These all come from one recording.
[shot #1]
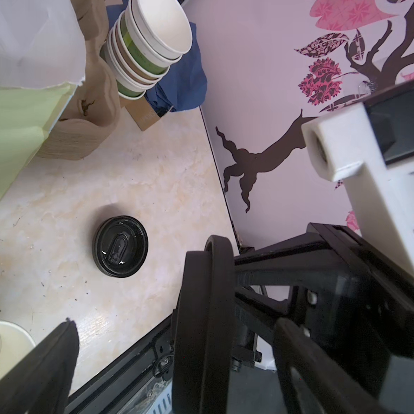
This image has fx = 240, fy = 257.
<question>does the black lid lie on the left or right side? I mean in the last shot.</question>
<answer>left</answer>
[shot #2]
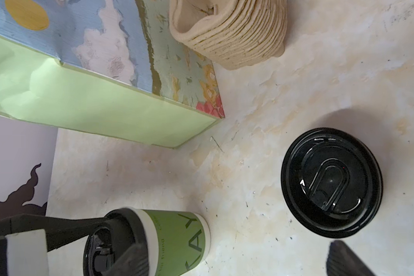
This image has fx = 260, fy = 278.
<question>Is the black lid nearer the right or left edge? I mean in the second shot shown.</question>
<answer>right</answer>
